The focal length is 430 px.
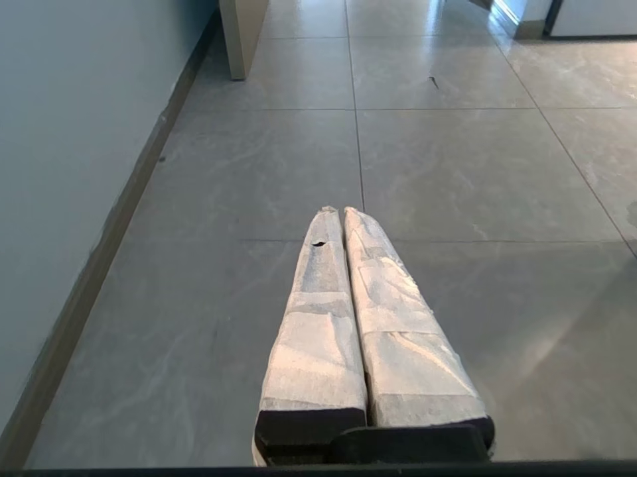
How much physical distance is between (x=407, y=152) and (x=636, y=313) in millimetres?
685

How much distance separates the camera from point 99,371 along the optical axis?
798mm

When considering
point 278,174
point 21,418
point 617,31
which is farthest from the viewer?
point 617,31

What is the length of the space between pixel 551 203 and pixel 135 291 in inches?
40.93

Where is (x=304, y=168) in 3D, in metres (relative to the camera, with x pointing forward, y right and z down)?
(1.243, -0.041, -0.199)

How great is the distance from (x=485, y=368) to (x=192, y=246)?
0.687 m

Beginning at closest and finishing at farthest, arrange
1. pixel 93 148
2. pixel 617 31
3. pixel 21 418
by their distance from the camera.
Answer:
pixel 21 418 → pixel 93 148 → pixel 617 31

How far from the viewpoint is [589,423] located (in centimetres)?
74.4

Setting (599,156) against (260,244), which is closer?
(260,244)

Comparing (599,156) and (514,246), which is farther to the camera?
(599,156)

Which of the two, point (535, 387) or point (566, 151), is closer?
point (535, 387)

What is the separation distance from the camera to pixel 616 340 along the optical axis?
854mm

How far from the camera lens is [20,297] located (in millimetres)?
682

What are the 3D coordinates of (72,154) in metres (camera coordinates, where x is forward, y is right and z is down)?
(0.840, -0.487, -0.166)

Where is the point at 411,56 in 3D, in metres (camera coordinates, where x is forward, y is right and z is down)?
(1.752, 0.367, -0.727)

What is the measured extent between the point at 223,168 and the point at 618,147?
3.788ft

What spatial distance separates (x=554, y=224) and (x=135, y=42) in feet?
3.849

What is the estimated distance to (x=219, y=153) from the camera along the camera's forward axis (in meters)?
1.298

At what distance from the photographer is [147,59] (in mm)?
1221

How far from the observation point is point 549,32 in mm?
1816

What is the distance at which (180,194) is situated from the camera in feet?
3.813

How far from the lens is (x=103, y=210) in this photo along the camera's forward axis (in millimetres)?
960

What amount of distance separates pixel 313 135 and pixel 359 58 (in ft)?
1.908
